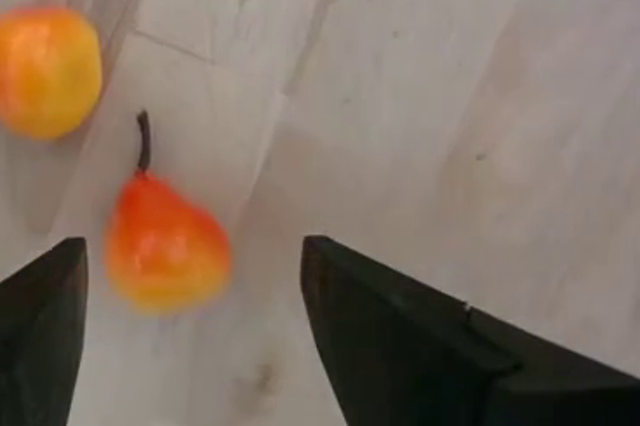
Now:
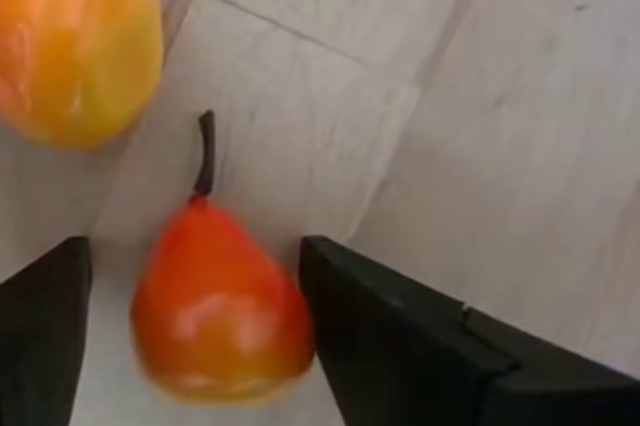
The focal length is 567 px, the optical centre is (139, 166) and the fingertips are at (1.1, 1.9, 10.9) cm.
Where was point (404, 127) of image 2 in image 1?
[278, 122]
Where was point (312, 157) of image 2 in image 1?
[216, 144]
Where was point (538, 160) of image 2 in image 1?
[377, 143]
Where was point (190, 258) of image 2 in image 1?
[140, 213]
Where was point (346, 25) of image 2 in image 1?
[234, 51]
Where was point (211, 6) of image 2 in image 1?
[139, 40]
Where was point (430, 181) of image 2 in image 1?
[300, 160]
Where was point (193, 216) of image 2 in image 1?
[139, 184]
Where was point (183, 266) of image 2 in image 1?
[136, 219]
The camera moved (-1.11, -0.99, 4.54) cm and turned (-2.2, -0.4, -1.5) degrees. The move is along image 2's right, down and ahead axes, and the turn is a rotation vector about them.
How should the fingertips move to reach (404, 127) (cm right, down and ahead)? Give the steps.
In image 1: (278, 122)
Lens distortion: small
Corrected for the turn = (278, 122) rotated by (2.2, 0.4, 1.5) degrees = (284, 104)
Disparity in x = 284 - 404 = -120 px
Pixels from centre = 284 - 139 = 145 px
Depth = (focal length × move right - pixels from centre × move ahead) / disparity = (567 × (-1.11) - 145 × 4.54) / (-120) = (-629.37 - 658.3) / (-120) = -1287.67 / (-120) = 10.7 cm
Right of the camera = (x - centre x) × depth / focal length = (404 - 139) × 10.7 / 567 = 5.0 cm
Down from the camera = (y - centre y) × depth / focal length = (127 - 166) × 10.7 / 567 = -0.7 cm
Offset = (right, down, depth) - fingertips = (5.0, -0.7, 10.7) - (1.1, 1.9, 10.9) = (3.9, -2.6, -0.2) cm
Would closing now pinch that exact spot? no
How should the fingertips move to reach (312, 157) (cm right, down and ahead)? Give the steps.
In image 1: (216, 144)
Lens distortion: small
Corrected for the turn = (216, 144) rotated by (2.2, 0.4, 1.5) degrees = (221, 124)
Disparity in x = 221 - 312 = -91 px
Pixels from centre = 221 - 139 = 82 px
Depth = (focal length × move right - pixels from centre × move ahead) / disparity = (567 × (-1.11) - 82 × 4.54) / (-91) = (-629.37 - 372.28) / (-91) = -1001.65 / (-91) = 11.0 cm
Right of the camera = (x - centre x) × depth / focal length = (312 - 139) × 11.0 / 567 = 3.4 cm
Down from the camera = (y - centre y) × depth / focal length = (157 - 166) × 11.0 / 567 = -0.2 cm
Offset = (right, down, depth) - fingertips = (3.4, -0.2, 11.0) - (1.1, 1.9, 10.9) = (2.3, -2.1, 0.1) cm
Would closing now pinch that exact spot? no
